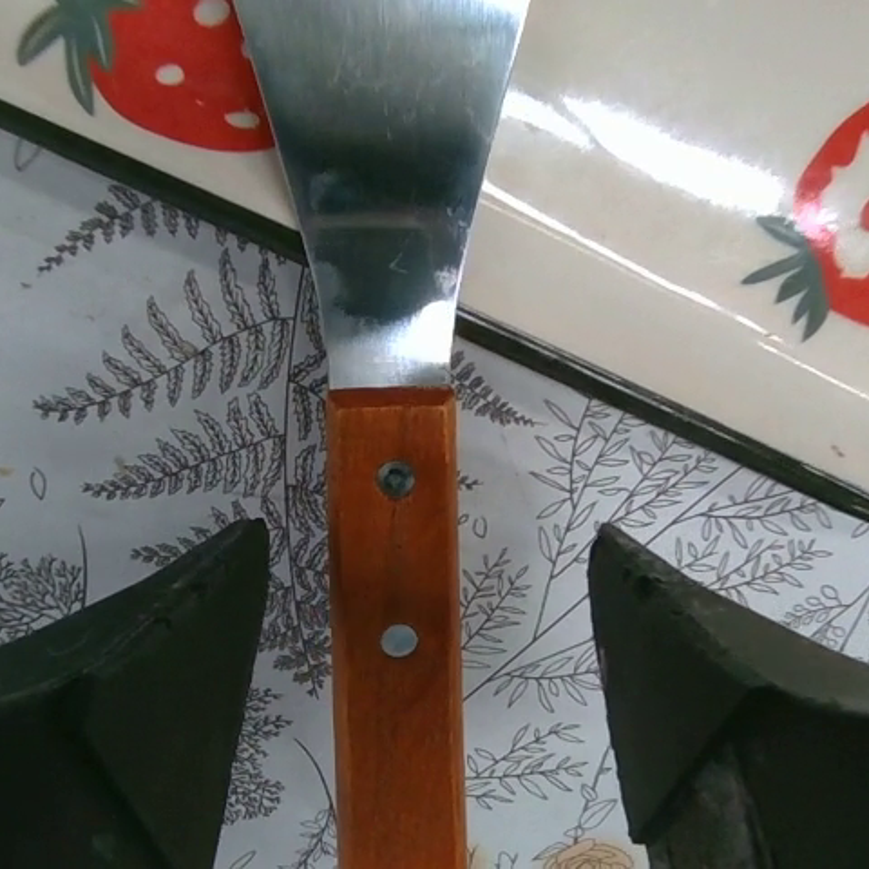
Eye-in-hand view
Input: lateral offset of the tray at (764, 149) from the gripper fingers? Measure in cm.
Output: right: 6.5 cm
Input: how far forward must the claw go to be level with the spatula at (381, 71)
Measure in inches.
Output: about 1.8 in
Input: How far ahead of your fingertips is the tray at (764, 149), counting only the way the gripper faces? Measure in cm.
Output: about 5.5 cm
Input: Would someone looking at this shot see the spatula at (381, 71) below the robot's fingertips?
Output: no
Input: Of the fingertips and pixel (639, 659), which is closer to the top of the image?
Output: the fingertips
